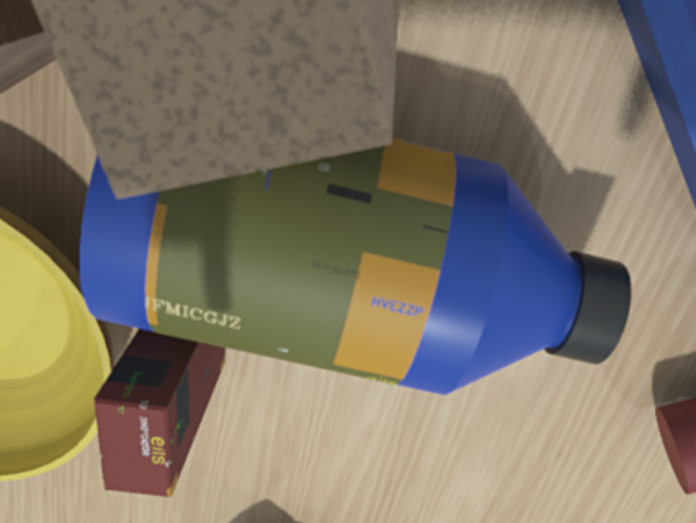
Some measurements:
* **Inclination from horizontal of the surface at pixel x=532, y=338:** 37 deg
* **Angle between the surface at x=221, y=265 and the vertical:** 83 deg
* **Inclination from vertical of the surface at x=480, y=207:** 32 deg
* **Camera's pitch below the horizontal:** 63 deg
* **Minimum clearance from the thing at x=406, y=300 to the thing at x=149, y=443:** 5 mm
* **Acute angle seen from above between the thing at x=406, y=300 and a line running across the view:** 13 deg
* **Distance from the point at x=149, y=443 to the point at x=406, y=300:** 79 mm
